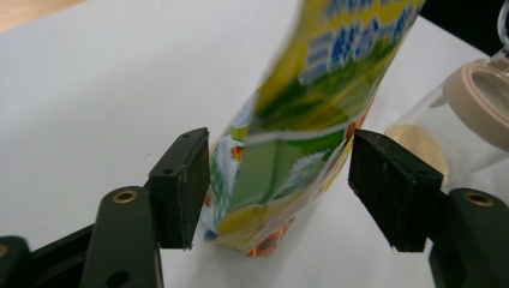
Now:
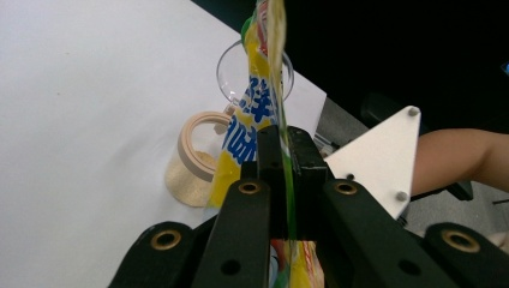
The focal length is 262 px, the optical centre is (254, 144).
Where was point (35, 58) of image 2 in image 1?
[233, 20]
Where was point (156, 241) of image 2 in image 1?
on the gripper
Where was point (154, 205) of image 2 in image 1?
hidden
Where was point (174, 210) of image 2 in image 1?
hidden
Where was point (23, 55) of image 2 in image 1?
[224, 17]
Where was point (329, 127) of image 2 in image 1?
hidden
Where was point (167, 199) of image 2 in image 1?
hidden
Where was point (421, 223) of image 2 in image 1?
out of view
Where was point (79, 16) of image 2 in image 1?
out of view
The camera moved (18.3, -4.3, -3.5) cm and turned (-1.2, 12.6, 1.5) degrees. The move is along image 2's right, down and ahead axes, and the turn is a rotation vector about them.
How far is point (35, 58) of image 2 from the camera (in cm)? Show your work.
Match in image 1: (233, 20)
Lens distortion: small
Without the rotation = (233, 20) rotated by (1.2, -12.6, -1.5) degrees = (169, 9)
Disparity in x = 169 − 35 = 134 px
Pixels from centre = 169 − 254 = -85 px
Depth = (focal length × move right − pixels from centre × move ahead) ÷ disparity = (262 × 18.3 − (-85) × (-3.5)) ÷ 134 = (4794.6 − 297.5) ÷ 134 = 4497.1 ÷ 134 = 33.6 cm
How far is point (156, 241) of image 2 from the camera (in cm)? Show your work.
Match in image 1: it moves with the camera, so can't triangulate
Estimated depth ≈ 5.8 cm
